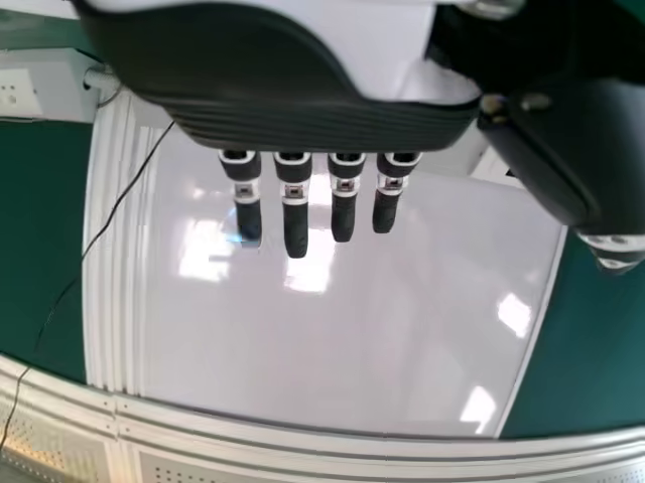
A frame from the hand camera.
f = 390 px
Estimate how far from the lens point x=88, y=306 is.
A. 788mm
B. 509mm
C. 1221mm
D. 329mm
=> B.
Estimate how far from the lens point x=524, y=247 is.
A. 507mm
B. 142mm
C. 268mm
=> A.
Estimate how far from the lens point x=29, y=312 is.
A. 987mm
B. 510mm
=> B.
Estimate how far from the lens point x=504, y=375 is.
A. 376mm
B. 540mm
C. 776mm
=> B.
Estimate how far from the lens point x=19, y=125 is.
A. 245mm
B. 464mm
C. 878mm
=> B.
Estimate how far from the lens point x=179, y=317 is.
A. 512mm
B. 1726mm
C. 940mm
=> A.
